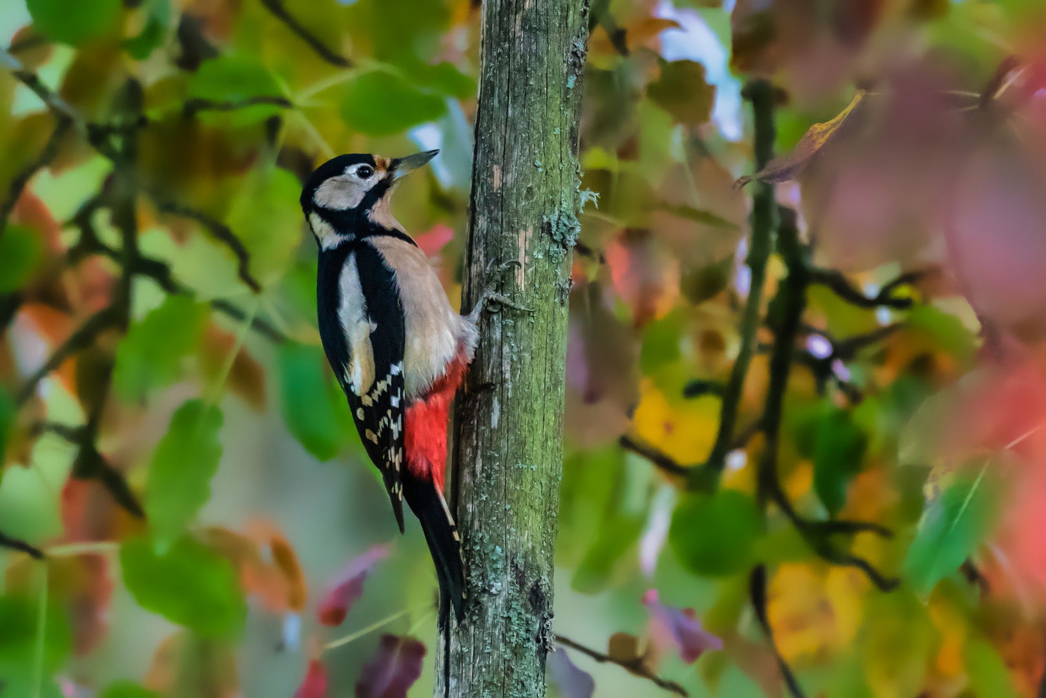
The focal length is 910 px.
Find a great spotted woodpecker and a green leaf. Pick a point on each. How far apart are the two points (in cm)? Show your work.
Great spotted woodpecker: at (389, 339), depth ≈ 41.4 cm
Green leaf: at (182, 470), depth ≈ 39.7 cm
Difference in the image plane ≈ 10.5 cm
Depth difference = 41.4 - 39.7 = 1.7 cm
Total distance = √(difference in the image plane² + depth difference²) = √(10.5² + 1.7²) = 10.6 cm
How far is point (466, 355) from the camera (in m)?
0.378
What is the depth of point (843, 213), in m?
0.279
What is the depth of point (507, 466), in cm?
35.6
